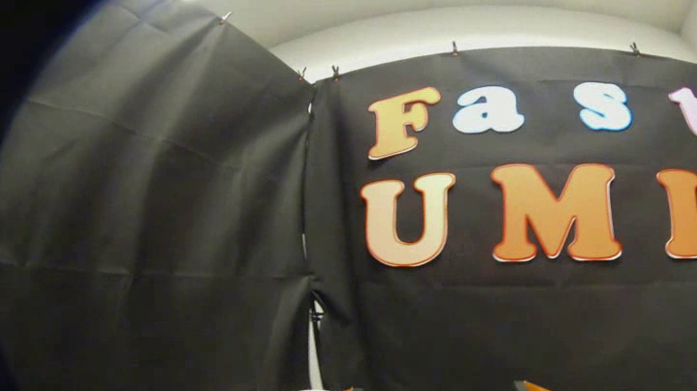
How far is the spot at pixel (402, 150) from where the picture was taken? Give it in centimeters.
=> Somewhere near 109cm.
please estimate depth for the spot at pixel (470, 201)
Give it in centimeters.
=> About 89cm.
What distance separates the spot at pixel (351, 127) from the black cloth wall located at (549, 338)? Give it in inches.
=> ~45in
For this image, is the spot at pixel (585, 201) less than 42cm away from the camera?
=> No
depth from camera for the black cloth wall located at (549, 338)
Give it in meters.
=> I'd say 0.63m.
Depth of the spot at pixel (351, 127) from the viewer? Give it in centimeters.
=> Approximately 130cm.
